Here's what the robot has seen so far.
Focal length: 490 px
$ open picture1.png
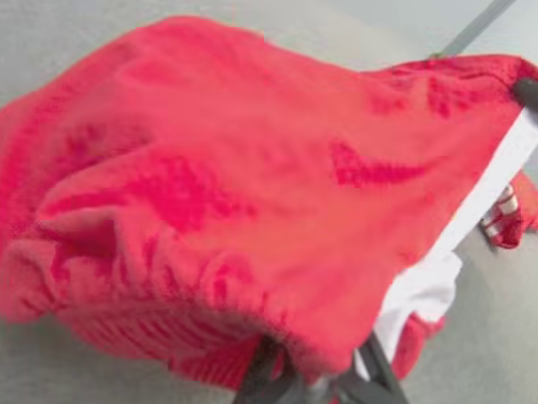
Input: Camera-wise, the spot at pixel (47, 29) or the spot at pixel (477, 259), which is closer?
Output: the spot at pixel (47, 29)
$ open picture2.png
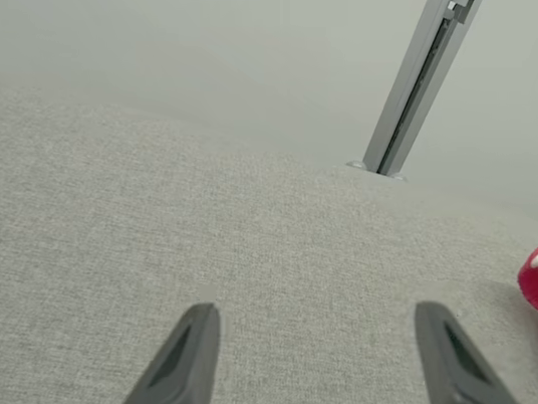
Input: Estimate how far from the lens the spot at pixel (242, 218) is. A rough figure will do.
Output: 297 mm
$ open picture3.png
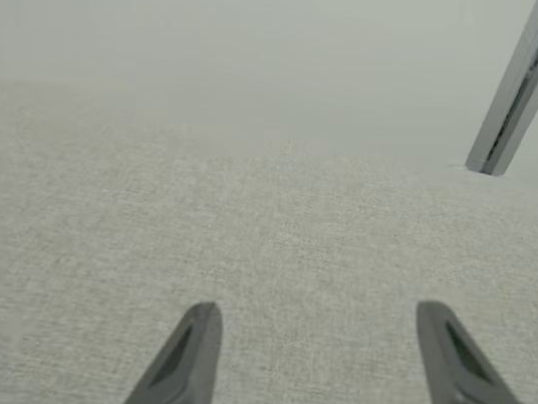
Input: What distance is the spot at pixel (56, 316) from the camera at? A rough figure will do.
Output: 193 mm
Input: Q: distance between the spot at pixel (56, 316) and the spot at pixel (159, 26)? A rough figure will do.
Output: 612 mm
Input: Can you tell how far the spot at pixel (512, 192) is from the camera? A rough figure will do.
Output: 380 mm
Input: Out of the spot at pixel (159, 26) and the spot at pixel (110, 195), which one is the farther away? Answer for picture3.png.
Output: the spot at pixel (159, 26)
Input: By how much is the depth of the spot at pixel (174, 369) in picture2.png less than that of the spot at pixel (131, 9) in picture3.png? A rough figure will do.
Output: 645 mm
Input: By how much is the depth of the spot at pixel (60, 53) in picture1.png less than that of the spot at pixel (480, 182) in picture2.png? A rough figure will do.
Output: 532 mm
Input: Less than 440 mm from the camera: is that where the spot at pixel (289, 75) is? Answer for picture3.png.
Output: no
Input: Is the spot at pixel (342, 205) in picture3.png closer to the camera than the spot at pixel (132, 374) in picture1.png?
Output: no
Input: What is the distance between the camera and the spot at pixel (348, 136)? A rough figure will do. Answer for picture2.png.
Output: 783 mm
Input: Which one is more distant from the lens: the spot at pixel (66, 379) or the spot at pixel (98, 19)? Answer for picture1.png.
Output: the spot at pixel (98, 19)
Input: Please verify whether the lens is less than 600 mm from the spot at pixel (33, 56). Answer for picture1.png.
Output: yes
